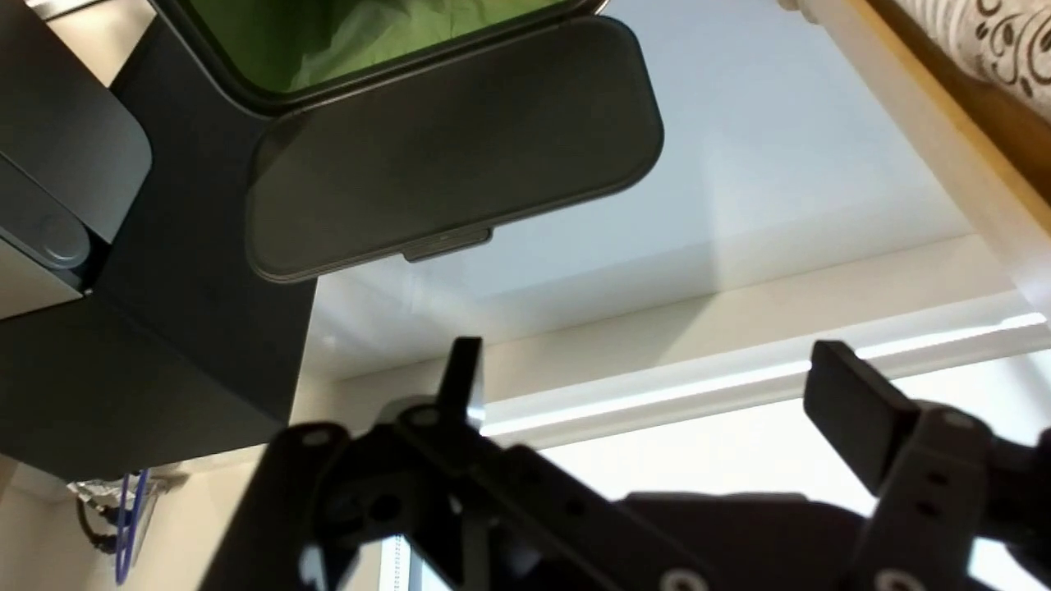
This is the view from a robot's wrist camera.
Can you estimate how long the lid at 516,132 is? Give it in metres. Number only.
0.230

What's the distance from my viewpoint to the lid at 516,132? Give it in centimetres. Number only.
31.1

